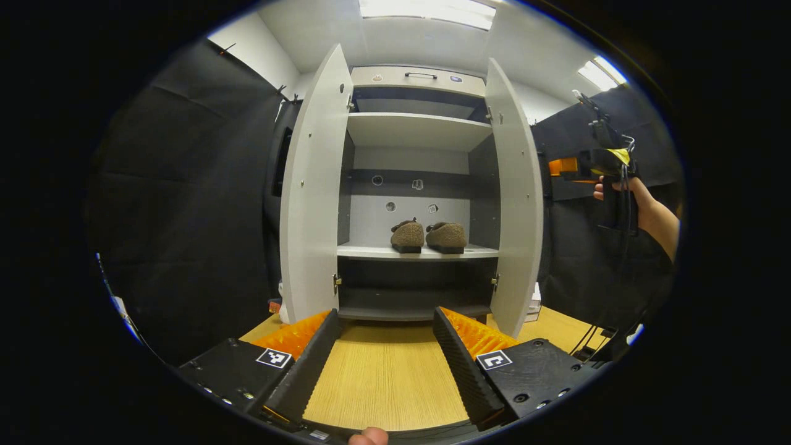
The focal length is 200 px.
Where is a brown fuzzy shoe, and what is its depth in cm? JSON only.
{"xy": [408, 240], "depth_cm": 47.4}
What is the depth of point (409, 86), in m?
0.51
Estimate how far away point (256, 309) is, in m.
0.75
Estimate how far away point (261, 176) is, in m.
0.84
